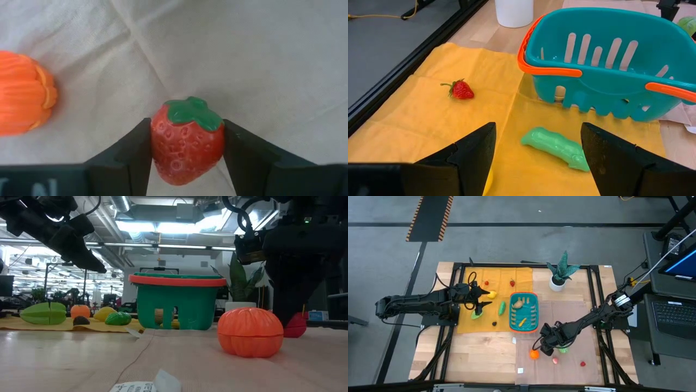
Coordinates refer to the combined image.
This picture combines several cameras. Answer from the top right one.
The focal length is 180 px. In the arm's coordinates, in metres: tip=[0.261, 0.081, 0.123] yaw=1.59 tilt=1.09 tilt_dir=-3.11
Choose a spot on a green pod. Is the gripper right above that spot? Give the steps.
Green pod: pixel (554, 148)
Spot straight below the gripper: (536, 189)
Offset right in the picture: about 0.025 m
Offset up in the picture: about 0.042 m
Picture right, in the arm's axes = (cos(yaw), sin(yaw)) = (cos(1.59), sin(1.59)) = (-0.019, 1.000)
Picture up, in the arm's axes = (-sin(yaw), cos(yaw)) = (-1.000, -0.019)
Move = offset right * picture right + offset up * picture up = 0.025 * (-0.019, 1.000) + 0.042 * (-1.000, -0.019) = (-0.042, 0.024) m
Target = tip + move = (0.261, 0.081) + (-0.042, 0.024) = (0.219, 0.105) m
Length of the move = sqrt((-0.042)^2 + 0.024^2) = 0.048 m
Lined up (within 0.02 m)? 0.048 >= 0.02, so no
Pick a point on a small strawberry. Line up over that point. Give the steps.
Small strawberry: pixel (460, 89)
Spot straight below the gripper: (536, 189)
Offset right in the picture: about -0.115 m
Offset up in the picture: about 0.142 m
Picture right, in the arm's axes = (cos(yaw), sin(yaw)) = (cos(1.59), sin(1.59)) = (-0.019, 1.000)
Picture up, in the arm's axes = (-sin(yaw), cos(yaw)) = (-1.000, -0.019)
Move = offset right * picture right + offset up * picture up = -0.115 * (-0.019, 1.000) + 0.142 * (-1.000, -0.019) = (-0.140, -0.118) m
Target = tip + move = (0.261, 0.081) + (-0.140, -0.118) = (0.121, -0.037) m
Length of the move = sqrt((-0.140)^2 + (-0.118)^2) = 0.183 m
Lined up already (within 0.02 m)? 0.183 >= 0.02, so no
